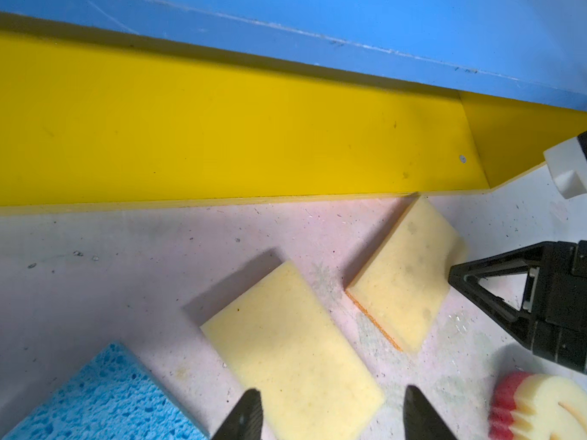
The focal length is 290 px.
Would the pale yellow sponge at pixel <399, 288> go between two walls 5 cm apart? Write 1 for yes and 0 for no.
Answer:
0
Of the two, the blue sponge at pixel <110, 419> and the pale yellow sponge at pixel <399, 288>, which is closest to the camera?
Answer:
blue sponge
